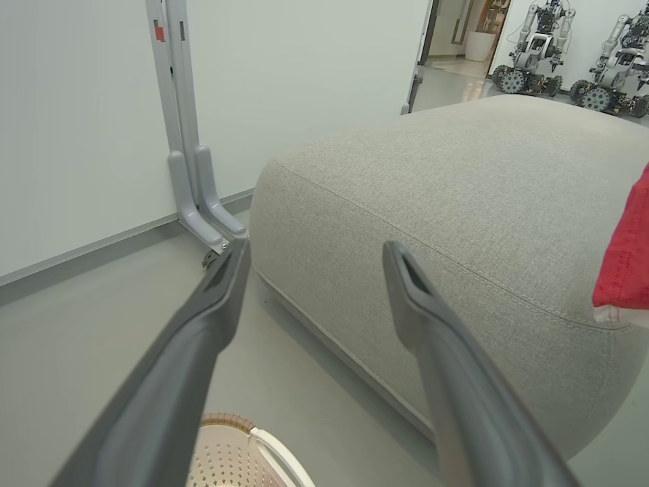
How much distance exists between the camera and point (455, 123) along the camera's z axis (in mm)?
643

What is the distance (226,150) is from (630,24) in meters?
3.71

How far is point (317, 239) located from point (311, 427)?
0.978 ft

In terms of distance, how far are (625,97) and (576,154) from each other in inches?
129.40

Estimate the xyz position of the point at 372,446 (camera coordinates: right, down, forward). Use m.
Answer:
(0.072, 0.307, 0.508)

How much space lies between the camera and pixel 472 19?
176.31 inches

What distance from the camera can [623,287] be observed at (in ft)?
0.81

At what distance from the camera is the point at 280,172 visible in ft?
1.70

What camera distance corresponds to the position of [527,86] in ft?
10.22

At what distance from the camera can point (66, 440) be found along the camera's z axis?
45.1cm

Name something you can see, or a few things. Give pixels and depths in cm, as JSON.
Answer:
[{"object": "basket", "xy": [252, 449], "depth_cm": 37.6}, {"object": "floor", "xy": [9, 365], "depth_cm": 52.2}, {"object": "grey post", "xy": [188, 134], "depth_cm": 73.3}, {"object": "grey seat", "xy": [448, 196], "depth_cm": 42.2}]

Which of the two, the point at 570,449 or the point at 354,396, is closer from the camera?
the point at 570,449

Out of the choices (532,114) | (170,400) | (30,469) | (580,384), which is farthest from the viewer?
(532,114)

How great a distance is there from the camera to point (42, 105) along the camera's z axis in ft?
1.68

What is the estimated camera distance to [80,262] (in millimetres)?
734

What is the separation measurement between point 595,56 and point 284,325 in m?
3.88

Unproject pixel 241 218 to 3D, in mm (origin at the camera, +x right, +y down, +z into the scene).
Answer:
(-236, -70, 922)
